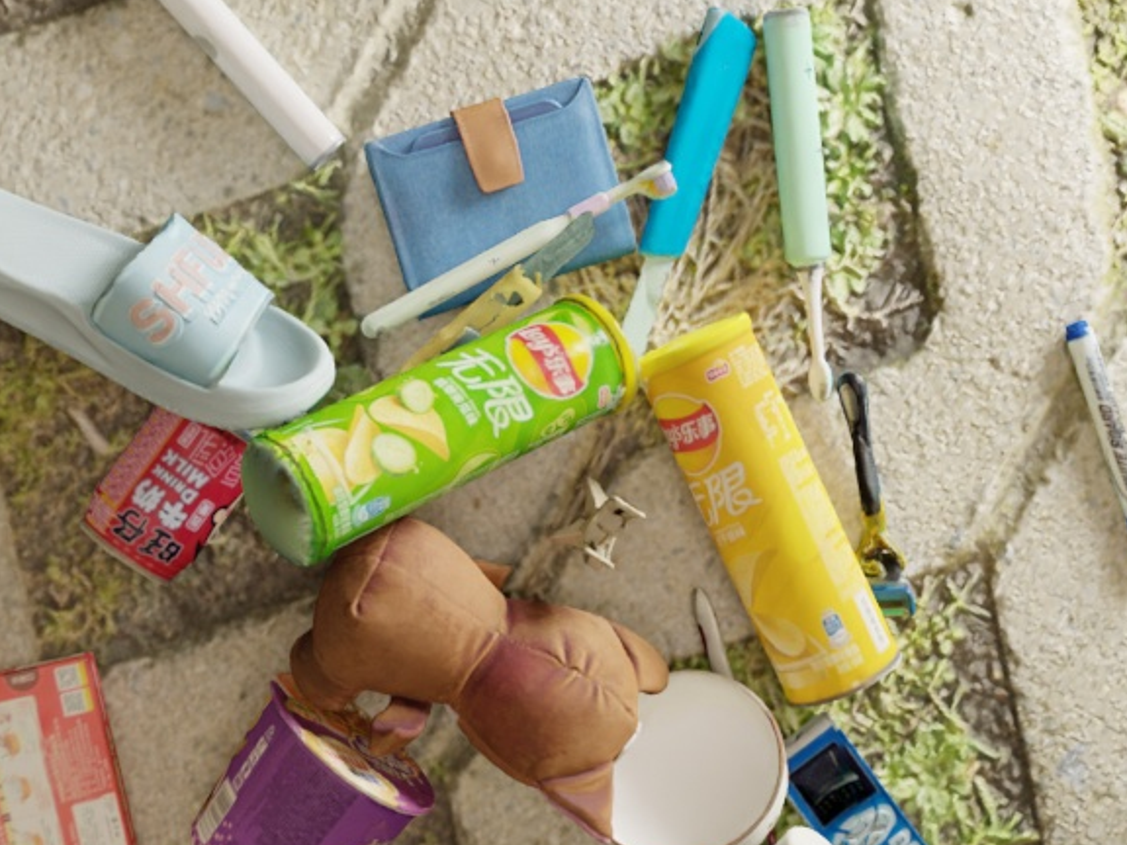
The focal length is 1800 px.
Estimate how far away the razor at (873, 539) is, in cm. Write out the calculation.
Edge pixels: (840, 373), (898, 618)
Physical size across the line of sight ≈ 14.4 cm
Size in pixels = √((898 − 840)² + (618 − 373)²) = 252 px
Distance = focal length × physical size ÷ size in pixels = 1800 × 14.4 ÷ 252 = 102.9 cm
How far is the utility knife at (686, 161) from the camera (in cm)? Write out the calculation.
Edge pixels: (737, 16), (629, 340)
Physical size across the line of sight ≈ 19.3 cm
Size in pixels = √((737 − 629)² + (340 − 16)²) = 342 px
Distance = focal length × physical size ÷ size in pixels = 1800 × 19.3 ÷ 342 = 101.6 cm
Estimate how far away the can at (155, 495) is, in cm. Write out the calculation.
Edge pixels: (220, 429), (126, 564)
Physical size across the line of sight ≈ 8.9 cm
Size in pixels = √((220 − 126)² + (564 − 429)²) = 165 px
Distance = focal length × physical size ÷ size in pixels = 1800 × 8.9 ÷ 165 = 97.1 cm
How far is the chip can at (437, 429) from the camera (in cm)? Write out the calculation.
Edge pixels: (248, 517), (621, 331)
Physical size across the line of sight ≈ 21.8 cm
Size in pixels = √((621 − 248)² + (517 − 331)²) = 417 px
Distance = focal length × physical size ÷ size in pixels = 1800 × 21.8 ÷ 417 = 94.1 cm
